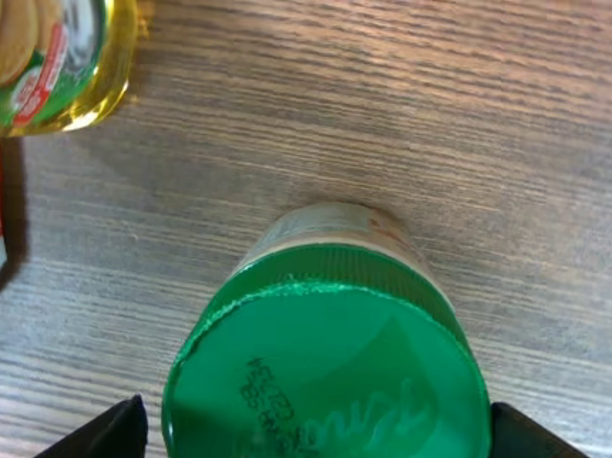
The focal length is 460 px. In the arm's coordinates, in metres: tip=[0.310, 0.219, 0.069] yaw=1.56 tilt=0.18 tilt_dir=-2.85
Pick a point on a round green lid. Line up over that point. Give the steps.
Round green lid: at (333, 384)
Going straight down, the gripper lands at: (313, 424)
Error right in the image ≈ 0.004 m
Error up in the image ≈ 0.014 m
Image right, in the arm's axes = (cos(yaw), sin(yaw)) = (cos(1.56), sin(1.56)) = (0.011, 1.000)
Image up, in the arm's axes = (-sin(yaw), cos(yaw)) = (-1.000, 0.011)
Move = error right × image right + error up × image up = 0.004 × (0.011, 1.000) + 0.014 × (-1.000, 0.011) = (-0.014, 0.004) m
Goal = tip + move = (0.310, 0.219) + (-0.014, 0.004) = (0.296, 0.223) m
Length of the move = √((-0.014)² + 0.004²) = 0.015 m
Lined up already (within 0.02 m)? 0.015 < 0.02, so yes
